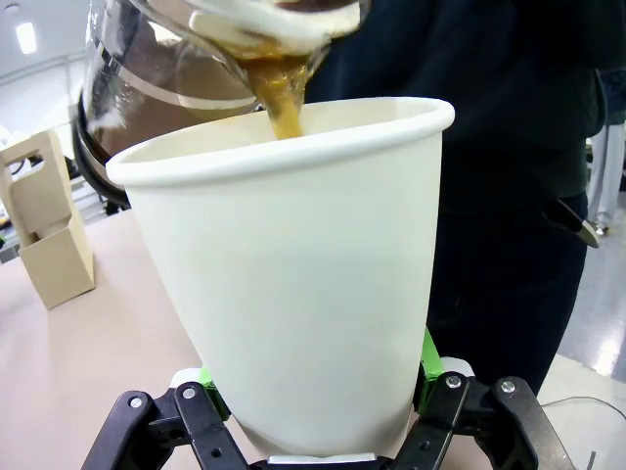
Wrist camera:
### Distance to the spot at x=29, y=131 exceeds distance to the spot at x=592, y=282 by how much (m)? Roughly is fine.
2.6 m

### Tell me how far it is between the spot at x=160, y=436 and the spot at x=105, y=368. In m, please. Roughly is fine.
0.2 m

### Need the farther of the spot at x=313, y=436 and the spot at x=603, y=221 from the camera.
the spot at x=603, y=221

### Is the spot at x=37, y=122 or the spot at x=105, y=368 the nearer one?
the spot at x=105, y=368

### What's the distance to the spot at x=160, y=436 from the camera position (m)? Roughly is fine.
0.1 m

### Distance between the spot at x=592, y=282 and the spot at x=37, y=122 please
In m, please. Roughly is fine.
7.1 m

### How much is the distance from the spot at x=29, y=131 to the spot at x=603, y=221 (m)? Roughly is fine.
7.4 m

